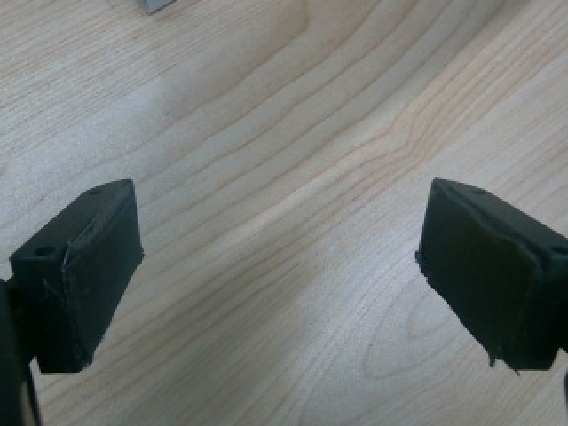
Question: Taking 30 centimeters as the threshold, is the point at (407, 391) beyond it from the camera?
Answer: nope

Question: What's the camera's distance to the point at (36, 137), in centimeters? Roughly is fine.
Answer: 13 centimeters

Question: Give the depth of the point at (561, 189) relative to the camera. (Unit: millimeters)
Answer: 169 millimeters

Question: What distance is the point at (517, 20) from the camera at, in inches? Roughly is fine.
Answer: 7 inches

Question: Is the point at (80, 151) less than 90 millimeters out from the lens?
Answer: nope

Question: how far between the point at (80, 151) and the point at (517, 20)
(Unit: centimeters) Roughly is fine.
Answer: 20 centimeters

